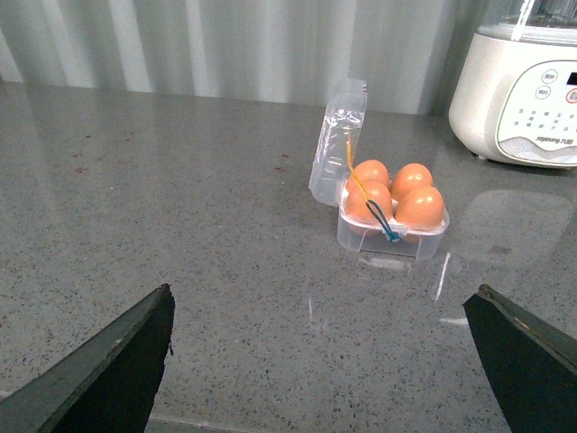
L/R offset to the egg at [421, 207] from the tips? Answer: 108 mm right, more or less.
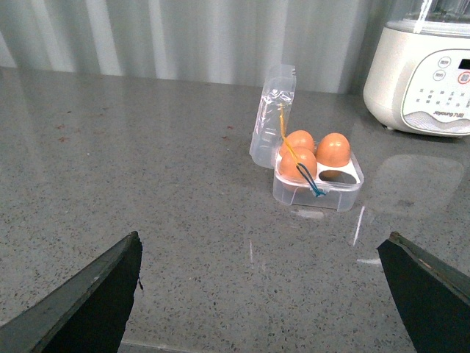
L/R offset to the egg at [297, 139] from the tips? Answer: 67 mm right, more or less.
